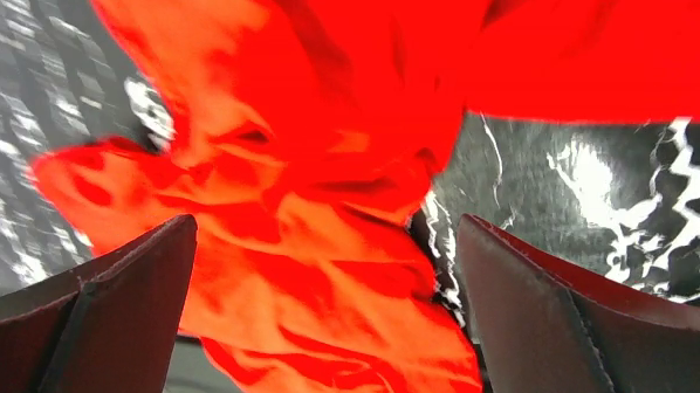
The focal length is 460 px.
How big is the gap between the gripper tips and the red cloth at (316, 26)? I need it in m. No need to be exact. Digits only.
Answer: 0.13
